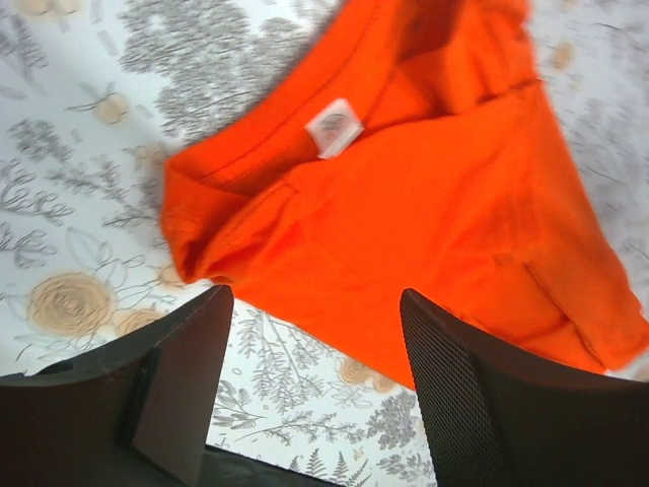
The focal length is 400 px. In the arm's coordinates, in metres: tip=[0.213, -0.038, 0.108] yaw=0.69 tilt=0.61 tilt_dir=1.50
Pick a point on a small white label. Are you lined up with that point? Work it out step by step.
Small white label: pixel (337, 126)
Where the gripper would land, going straight down: (256, 229)
Offset right in the image: about 0.055 m
Offset up in the image: about 0.046 m
Image right, in the arm's axes = (cos(yaw), sin(yaw)) = (cos(0.69), sin(0.69)) = (0.771, 0.637)
Image up, in the arm's axes = (-sin(yaw), cos(yaw)) = (-0.637, 0.771)
Move = offset right * image right + offset up * image up = 0.055 * (0.771, 0.637) + 0.046 * (-0.637, 0.771) = (0.013, 0.071) m
Target = tip + move = (0.213, -0.038) + (0.013, 0.071) = (0.226, 0.033) m
Distance to move = sqrt(0.013^2 + 0.071^2) = 0.072 m
Lined up (within 0.02 m)? 0.072 >= 0.02, so no
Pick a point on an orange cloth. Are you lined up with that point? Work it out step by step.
Orange cloth: pixel (456, 202)
Where the gripper would land, going straight down: (256, 229)
Offset right in the image: about 0.153 m
Offset up in the image: about -0.013 m, after correcting for the viewing angle (in raw pixels, the point is above the landing spot)
Image right, in the arm's axes = (cos(yaw), sin(yaw)) = (cos(0.69), sin(0.69)) = (0.771, 0.637)
Image up, in the arm's axes = (-sin(yaw), cos(yaw)) = (-0.637, 0.771)
Move = offset right * image right + offset up * image up = 0.153 * (0.771, 0.637) + (-0.013) * (-0.637, 0.771) = (0.126, 0.087) m
Target = tip + move = (0.213, -0.038) + (0.126, 0.087) = (0.339, 0.049) m
Distance to move = sqrt(0.126^2 + 0.087^2) = 0.153 m
Lined up (within 0.02 m)? 0.153 >= 0.02, so no
